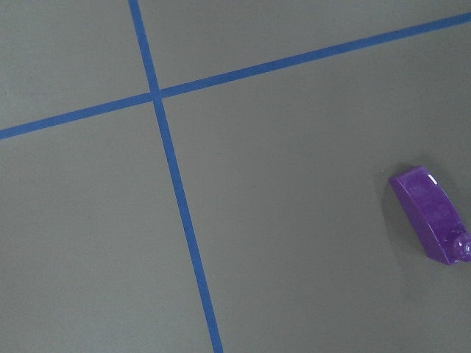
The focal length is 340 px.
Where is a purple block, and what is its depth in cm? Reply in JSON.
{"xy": [444, 235], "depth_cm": 32.9}
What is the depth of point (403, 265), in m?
0.365
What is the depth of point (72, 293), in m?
0.368
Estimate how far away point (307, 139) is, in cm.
36.7
